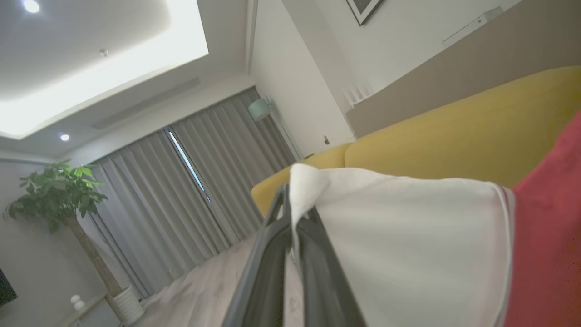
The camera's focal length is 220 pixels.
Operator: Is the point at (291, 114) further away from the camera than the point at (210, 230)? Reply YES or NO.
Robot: NO
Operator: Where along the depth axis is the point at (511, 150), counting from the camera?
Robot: 0.58 m
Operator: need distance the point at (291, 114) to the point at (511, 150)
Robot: 2.36 m
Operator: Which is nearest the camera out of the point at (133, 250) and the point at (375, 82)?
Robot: the point at (375, 82)
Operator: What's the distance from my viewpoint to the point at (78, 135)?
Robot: 2.73 m
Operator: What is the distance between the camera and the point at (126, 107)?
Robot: 2.77 m
